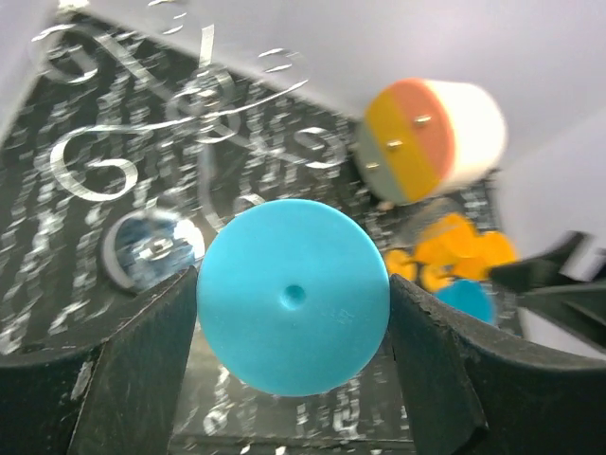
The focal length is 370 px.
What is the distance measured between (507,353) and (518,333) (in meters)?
0.95

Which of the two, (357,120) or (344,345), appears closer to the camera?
(344,345)

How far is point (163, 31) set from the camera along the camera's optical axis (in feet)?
2.47

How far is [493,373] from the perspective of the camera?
66 millimetres

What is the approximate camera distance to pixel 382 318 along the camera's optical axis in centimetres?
14.2

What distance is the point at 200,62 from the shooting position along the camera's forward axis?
77.5 cm

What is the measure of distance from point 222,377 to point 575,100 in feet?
3.30

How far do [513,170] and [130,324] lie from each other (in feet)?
4.02

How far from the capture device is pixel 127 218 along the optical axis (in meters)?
0.55

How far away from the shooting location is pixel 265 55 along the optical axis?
0.81 meters

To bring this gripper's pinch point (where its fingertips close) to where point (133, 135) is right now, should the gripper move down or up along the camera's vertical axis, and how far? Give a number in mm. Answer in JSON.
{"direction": "up", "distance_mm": 183}

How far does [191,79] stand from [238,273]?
707 mm

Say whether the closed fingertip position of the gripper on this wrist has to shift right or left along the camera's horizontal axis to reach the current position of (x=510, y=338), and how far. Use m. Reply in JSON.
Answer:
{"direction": "right", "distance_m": 0.049}

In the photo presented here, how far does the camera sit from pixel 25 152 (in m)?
0.55

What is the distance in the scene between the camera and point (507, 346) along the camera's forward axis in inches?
2.97

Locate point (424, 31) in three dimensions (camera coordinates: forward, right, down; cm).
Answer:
(76.1, 26.6, -41.0)

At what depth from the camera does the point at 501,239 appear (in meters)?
0.70

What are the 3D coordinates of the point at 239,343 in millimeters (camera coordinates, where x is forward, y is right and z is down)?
(142, -22, 43)

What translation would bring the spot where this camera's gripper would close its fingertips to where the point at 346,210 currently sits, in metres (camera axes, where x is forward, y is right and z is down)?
(0.630, 0.107, -0.059)

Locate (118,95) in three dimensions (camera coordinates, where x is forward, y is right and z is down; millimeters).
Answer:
(656, -316, -240)

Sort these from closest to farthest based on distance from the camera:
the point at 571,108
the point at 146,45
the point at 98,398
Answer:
1. the point at 98,398
2. the point at 146,45
3. the point at 571,108

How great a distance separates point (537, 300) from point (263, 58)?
0.72 meters

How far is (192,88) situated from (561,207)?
923mm

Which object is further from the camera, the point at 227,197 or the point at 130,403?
the point at 227,197

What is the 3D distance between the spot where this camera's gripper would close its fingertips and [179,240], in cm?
45.6

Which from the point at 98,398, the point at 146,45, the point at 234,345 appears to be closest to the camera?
the point at 98,398
